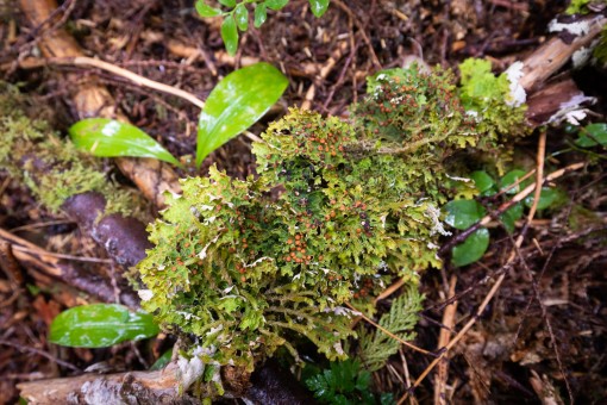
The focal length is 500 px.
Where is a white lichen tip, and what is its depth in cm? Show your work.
Pixel: (515, 85)
Edges: (514, 62), (517, 106)
Size in pixels = √((517 - 514)² + (106 - 62)²) = 44 px
Physical size ≈ 2.9 cm
Distance = focal length × physical size / size in pixels = 500 × 2.9 / 44 = 33.0 cm
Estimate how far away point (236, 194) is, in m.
0.276
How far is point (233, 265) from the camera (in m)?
0.278
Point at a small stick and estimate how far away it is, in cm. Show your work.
Pixel: (388, 331)
Edges: (345, 304), (432, 355)
Size in pixels = √((432 - 345)² + (355 - 304)²) = 101 px
Physical size ≈ 6.3 cm
Distance = focal length × physical size / size in pixels = 500 × 6.3 / 101 = 31.2 cm
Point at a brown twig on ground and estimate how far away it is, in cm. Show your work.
Pixel: (324, 74)
Edges: (301, 108), (344, 41)
Size in pixels = √((344 - 301)² + (108 - 41)²) = 80 px
Physical size ≈ 6.5 cm
Distance = focal length × physical size / size in pixels = 500 × 6.5 / 80 = 40.6 cm
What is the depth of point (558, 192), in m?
0.354
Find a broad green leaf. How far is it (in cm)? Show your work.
Pixel: (117, 139)
Edges: (69, 129), (180, 163)
Size in pixels = √((180 - 69)² + (163 - 129)²) = 116 px
Physical size ≈ 9.3 cm
Distance = focal length × physical size / size in pixels = 500 × 9.3 / 116 = 40.1 cm
